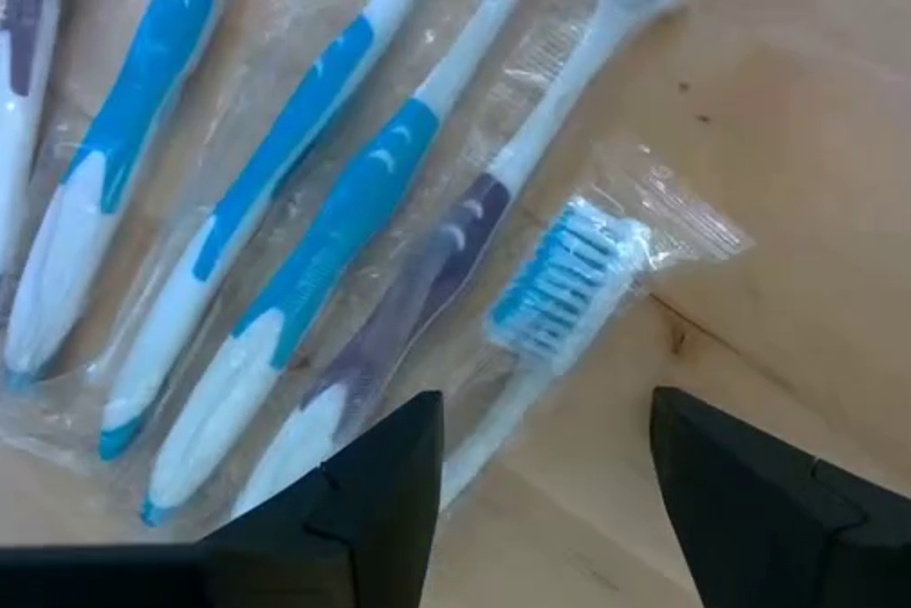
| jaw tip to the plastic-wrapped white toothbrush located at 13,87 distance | 5.5 inches |
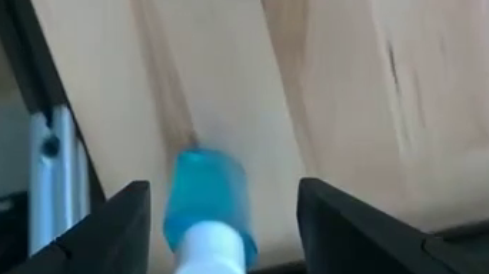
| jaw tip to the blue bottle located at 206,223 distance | 2.4 inches |
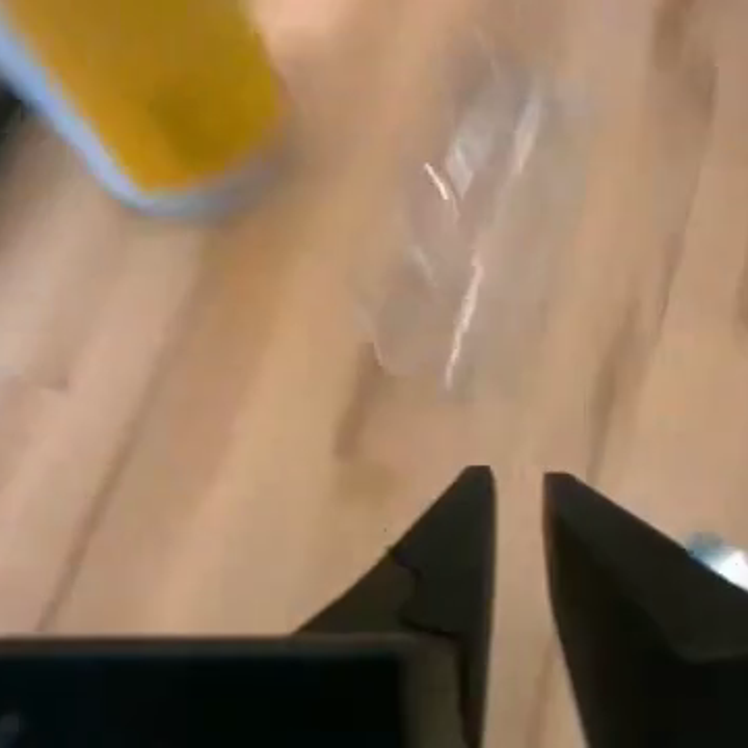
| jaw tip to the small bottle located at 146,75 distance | 9.6 inches |
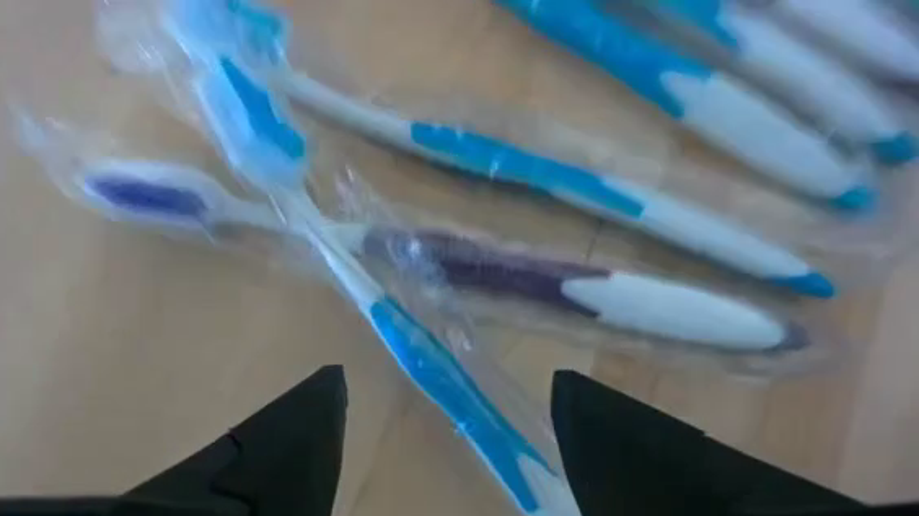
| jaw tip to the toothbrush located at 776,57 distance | 5.2 inches |
